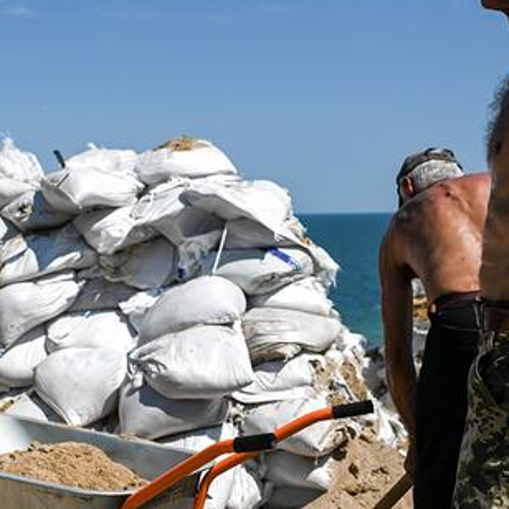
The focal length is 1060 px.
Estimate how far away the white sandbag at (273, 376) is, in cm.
373.8
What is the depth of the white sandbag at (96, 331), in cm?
416.4
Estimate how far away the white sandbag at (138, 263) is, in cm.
428.9
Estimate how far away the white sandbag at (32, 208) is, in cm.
468.0
